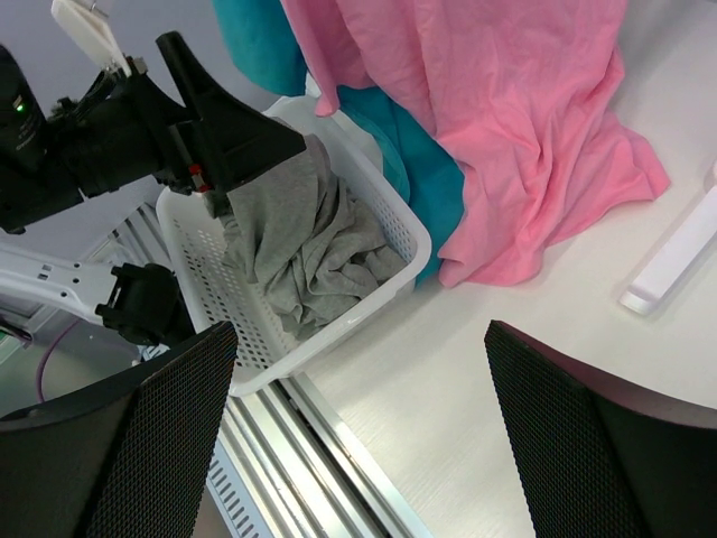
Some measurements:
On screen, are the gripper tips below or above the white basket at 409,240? Below.
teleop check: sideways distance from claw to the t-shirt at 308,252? Left by 0.058 meters.
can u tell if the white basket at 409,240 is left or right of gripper Right.
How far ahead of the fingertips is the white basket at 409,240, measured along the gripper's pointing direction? 0.243 meters.
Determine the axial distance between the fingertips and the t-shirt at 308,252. 0.254 meters.
